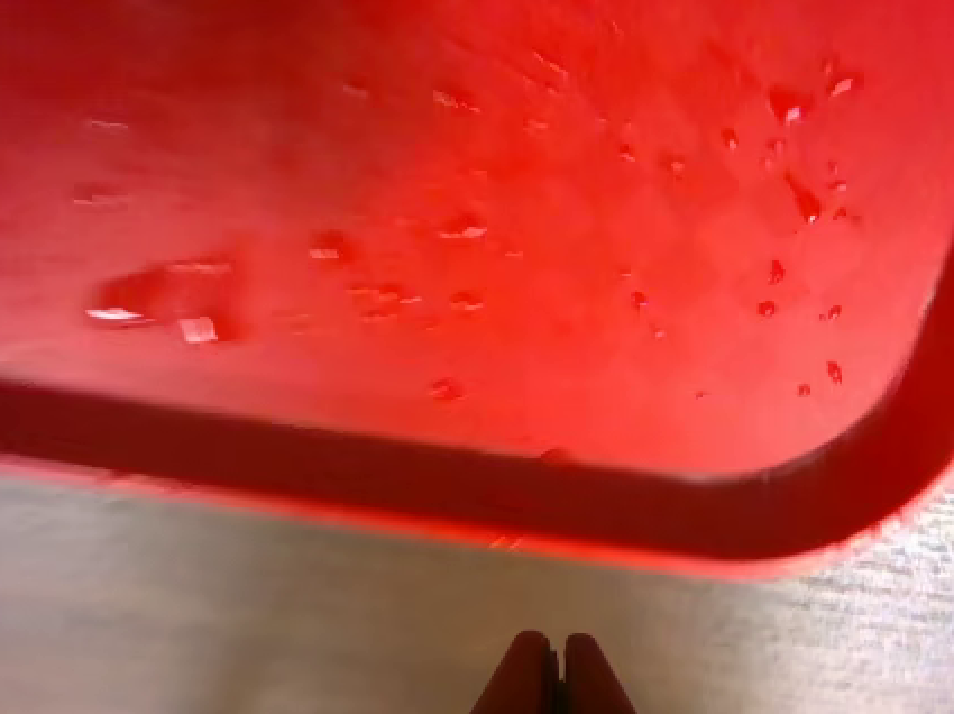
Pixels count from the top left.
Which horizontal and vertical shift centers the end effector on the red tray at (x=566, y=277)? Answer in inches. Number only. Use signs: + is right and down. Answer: (0.1, -1.2)
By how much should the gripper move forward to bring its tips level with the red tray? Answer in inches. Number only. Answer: 3.0
